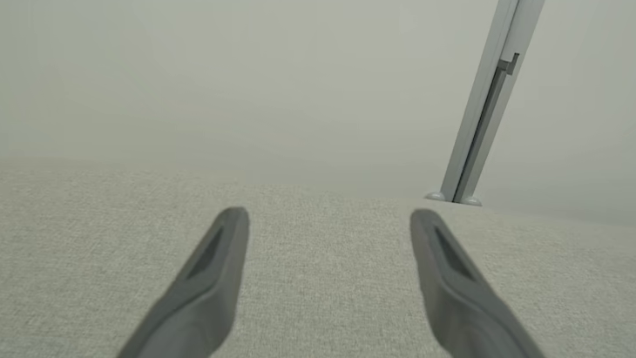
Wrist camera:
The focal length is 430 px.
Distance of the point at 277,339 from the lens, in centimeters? Roughly 25.1 cm.
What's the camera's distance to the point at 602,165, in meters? Roughly 0.739 m.
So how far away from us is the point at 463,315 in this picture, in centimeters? Roughly 7.3 cm.
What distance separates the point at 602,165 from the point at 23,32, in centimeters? Roughly 99.8 cm.
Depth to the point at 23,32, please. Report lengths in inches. Roughly 27.1 in.
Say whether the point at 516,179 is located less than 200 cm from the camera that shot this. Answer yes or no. Yes.
